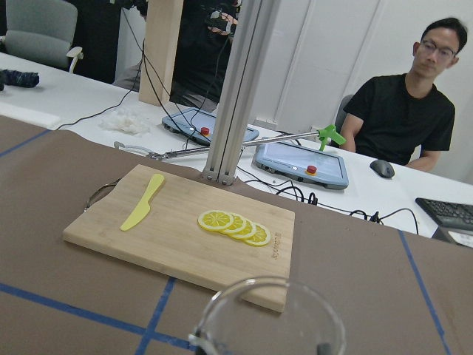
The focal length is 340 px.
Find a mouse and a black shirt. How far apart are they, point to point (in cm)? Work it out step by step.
Mouse: pixel (383, 168), depth ≈ 124.1 cm
Black shirt: pixel (401, 122), depth ≈ 164.1 cm
Gap across the image ≈ 34.7 cm
Depth gap = 164.1 - 124.1 = 40.0 cm
Distance = √(gap across the image² + depth gap²) = √(34.7² + 40.0²) = 53.0 cm
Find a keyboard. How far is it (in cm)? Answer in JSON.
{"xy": [448, 214], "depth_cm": 103.7}
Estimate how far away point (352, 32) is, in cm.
228.3
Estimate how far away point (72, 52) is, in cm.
224.2
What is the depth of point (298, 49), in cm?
236.6
